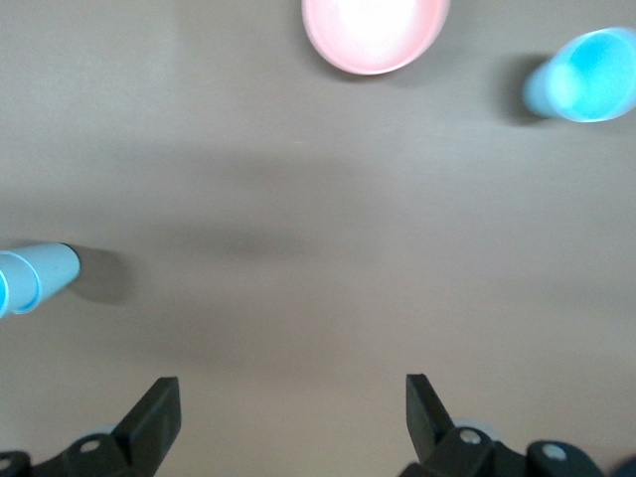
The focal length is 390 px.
how much do we translate the arm in the plane normal to the approach direction to target the outer cup @ <586, 84>
[1] 286 mm right; 191 mm down
[2] 286 mm right; 191 mm up
[3] 286 mm left; 191 mm up
[4] 286 mm left; 191 mm down
[2]
What's the range from the camera to the outer cup @ <586, 84>?
[1] 189 mm
[2] 44 mm
[3] 92 mm
[4] 390 mm
[4]
